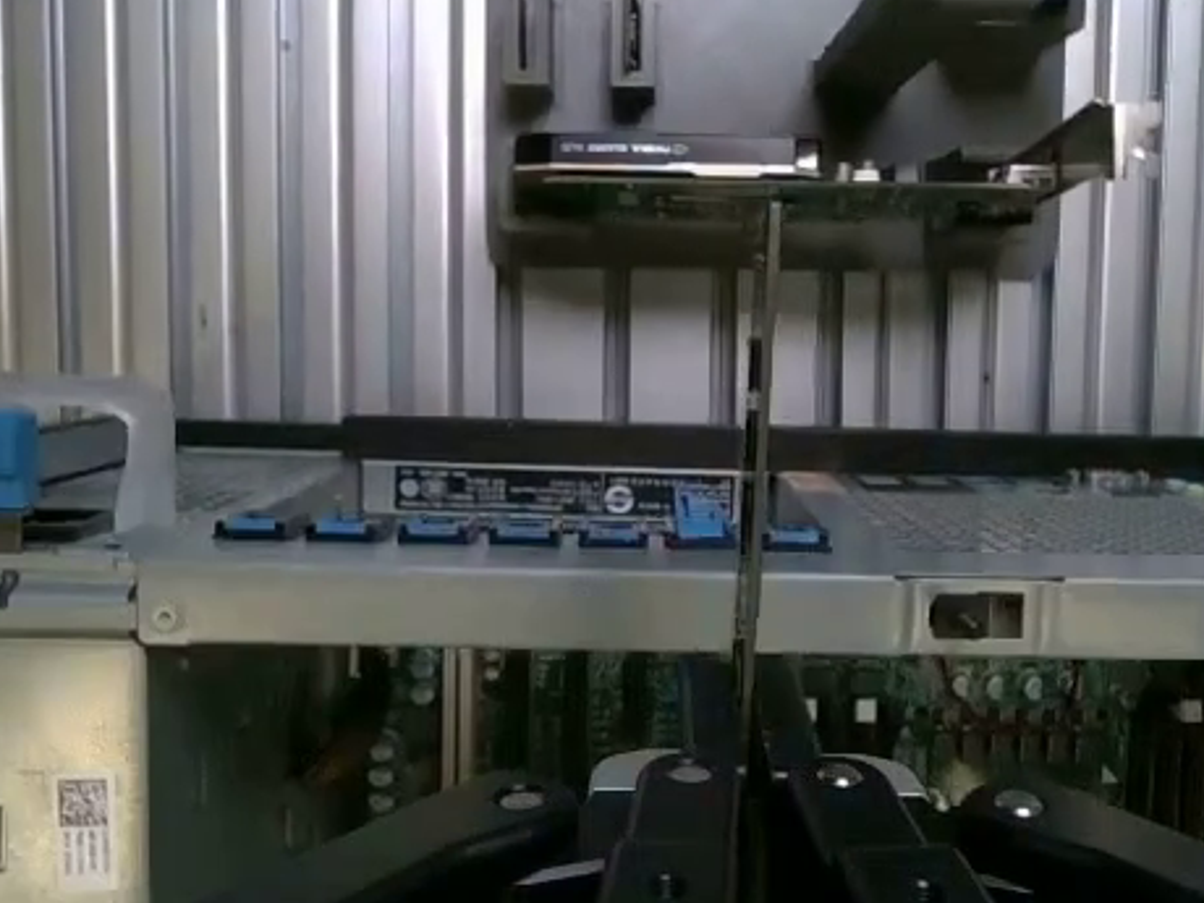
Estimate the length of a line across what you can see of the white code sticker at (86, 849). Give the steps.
True size ≈ 2.5 cm
Edges: (86, 776), (86, 891)
Size in the image = 891 - 776 = 115 px
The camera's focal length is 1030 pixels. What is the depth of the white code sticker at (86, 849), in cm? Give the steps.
Distance from the camera = focal length × true size / size in the image = 1030 × 2.5 / 115 = 22.4 cm
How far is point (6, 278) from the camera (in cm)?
36.5
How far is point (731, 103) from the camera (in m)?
0.366
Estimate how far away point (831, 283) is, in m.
0.384
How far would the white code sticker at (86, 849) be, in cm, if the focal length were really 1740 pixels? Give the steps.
Distance from the camera = focal length × true size / size in the image = 1740 × 2.5 / 115 = 37.8 cm
